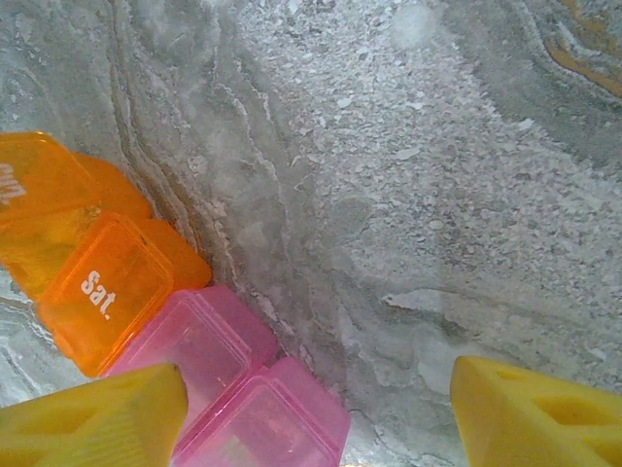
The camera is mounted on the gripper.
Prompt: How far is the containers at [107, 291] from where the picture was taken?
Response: ~3.9 inches

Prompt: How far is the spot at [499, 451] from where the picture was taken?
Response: ~2.8 inches

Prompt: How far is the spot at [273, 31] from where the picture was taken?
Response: ~4.4 inches

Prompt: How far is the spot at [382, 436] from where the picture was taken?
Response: ~4.1 inches

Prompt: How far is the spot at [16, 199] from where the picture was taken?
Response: ~3.8 inches

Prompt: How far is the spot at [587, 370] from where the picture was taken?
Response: ~3.6 inches

